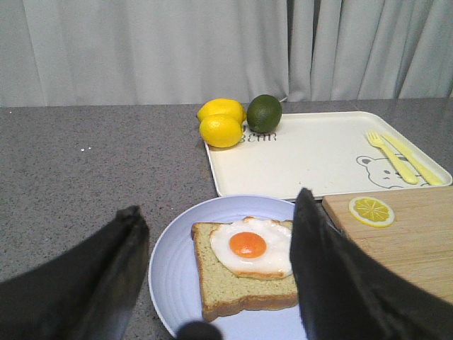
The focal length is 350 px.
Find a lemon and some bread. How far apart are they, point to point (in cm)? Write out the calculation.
Lemon: at (221, 130), depth ≈ 58.2 cm
Bread: at (227, 293), depth ≈ 34.2 cm
Difference in the image plane ≈ 17.6 cm
Depth difference = 58.2 - 34.2 = 24.0 cm
Total distance = √(difference in the image plane² + depth difference²) = √(17.6² + 24.0²) = 29.8 cm
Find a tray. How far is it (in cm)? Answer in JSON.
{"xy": [320, 152], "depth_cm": 62.1}
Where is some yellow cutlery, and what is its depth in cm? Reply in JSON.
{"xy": [428, 175], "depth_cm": 56.8}
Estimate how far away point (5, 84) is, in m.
0.696
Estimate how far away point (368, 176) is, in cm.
56.3
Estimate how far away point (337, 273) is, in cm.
8.5
